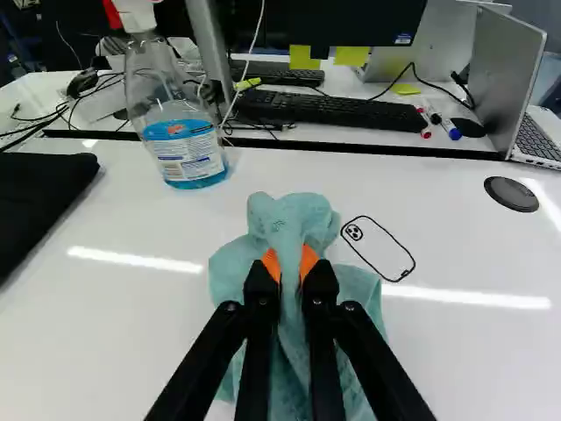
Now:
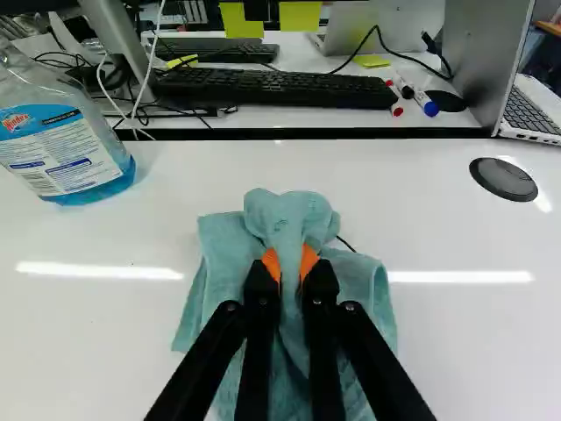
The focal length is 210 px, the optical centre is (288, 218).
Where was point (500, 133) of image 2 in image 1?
[511, 158]
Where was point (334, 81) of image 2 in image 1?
[374, 107]
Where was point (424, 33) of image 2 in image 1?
[453, 72]
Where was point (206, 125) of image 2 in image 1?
[273, 137]
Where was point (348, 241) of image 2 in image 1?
[386, 229]
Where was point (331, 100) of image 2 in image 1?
[372, 123]
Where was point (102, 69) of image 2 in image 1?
[201, 90]
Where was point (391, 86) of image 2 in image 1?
[422, 113]
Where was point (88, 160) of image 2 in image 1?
[208, 159]
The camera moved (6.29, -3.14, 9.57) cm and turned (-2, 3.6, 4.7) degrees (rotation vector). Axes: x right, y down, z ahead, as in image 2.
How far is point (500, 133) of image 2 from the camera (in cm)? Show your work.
Match in image 1: (511, 158)
Lens distortion: too large to triangulate
Depth by eye ≈ 33.4 cm
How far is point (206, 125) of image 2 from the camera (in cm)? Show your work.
Match in image 1: (273, 137)
Lens distortion: small
Without the rotation = (273, 137) rotated by (2, -3.6, -4.7) degrees = (252, 130)
Shift in x = 252 - 206 = 46 px
Pixels from centre = 252 - 288 = -36 px
Depth = (focal length · move right - pixels from centre · move ahead) / shift = (210 · 6.29 - (-36) · 9.57) / 46 = (1320.9 - (-344.52)) / 46 = 1665.42 / 46 = 36.2 cm
